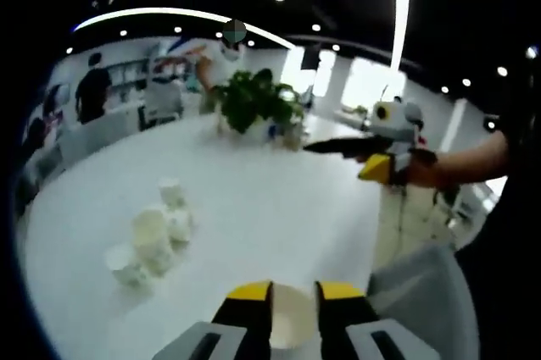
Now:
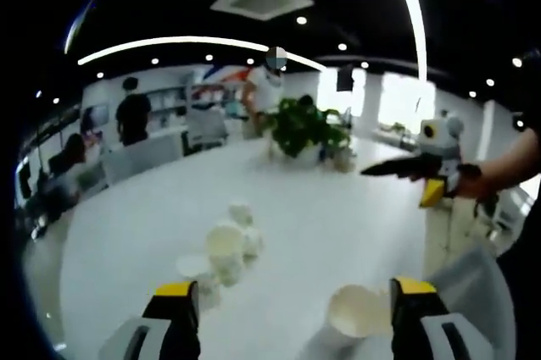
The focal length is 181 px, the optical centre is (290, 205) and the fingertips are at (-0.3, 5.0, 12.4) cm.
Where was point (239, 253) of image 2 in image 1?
[165, 239]
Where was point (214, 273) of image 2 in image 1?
[139, 263]
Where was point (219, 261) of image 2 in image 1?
[143, 250]
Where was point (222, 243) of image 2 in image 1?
[147, 230]
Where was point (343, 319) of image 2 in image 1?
[273, 326]
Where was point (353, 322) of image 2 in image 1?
[284, 327]
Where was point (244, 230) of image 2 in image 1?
[171, 214]
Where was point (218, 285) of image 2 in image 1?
[145, 275]
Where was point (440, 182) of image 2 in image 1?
[384, 158]
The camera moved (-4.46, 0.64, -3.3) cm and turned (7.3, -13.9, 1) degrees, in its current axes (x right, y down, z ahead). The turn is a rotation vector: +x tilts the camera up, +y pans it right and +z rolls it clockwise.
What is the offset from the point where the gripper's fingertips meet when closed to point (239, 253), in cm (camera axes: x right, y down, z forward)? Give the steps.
Same point in image 1: (165, 239)
Lens distortion: too large to triangulate
Estimated depth: about 28.0 cm
Right of the camera: about -8.3 cm
Down from the camera: about 7.8 cm
Offset = (right, down, depth) - fingertips = (-8.3, 7.8, 28.0) - (-0.3, 5.0, 12.4) = (-8.0, 2.8, 15.6) cm
Would closing now pinch that exact spot? no
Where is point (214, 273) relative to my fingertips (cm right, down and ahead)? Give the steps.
Same point in image 1: (139, 263)
Lens distortion: too large to triangulate
Estimated depth: about 23.7 cm
Right of the camera: about -11.3 cm
Down from the camera: about 10.1 cm
Offset = (right, down, depth) - fingertips = (-11.3, 10.1, 23.7) - (-0.3, 5.0, 12.4) = (-11.0, 5.1, 11.3) cm
Would closing now pinch that exact spot? no
